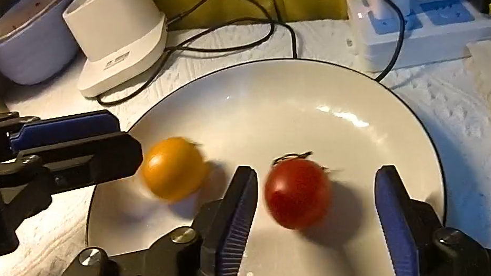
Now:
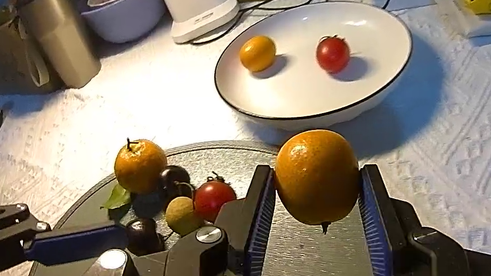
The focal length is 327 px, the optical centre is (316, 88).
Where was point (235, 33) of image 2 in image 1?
[154, 94]
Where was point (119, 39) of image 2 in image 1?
[29, 80]
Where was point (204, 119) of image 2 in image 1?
hidden
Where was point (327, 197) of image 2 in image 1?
moved
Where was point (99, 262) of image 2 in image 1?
on the gripper
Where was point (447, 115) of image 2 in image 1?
out of view
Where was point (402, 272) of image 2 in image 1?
on the gripper
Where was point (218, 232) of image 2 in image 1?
on the gripper
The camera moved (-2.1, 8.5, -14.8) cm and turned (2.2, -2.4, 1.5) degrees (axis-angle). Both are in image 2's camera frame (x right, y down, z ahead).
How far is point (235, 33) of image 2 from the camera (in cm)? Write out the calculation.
Same point in image 1: (154, 94)
Lens distortion: too large to triangulate
Estimated depth: about 40.4 cm
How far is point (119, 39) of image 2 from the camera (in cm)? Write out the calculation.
Same point in image 1: (29, 80)
Lens distortion: too large to triangulate
Estimated depth: about 42.8 cm
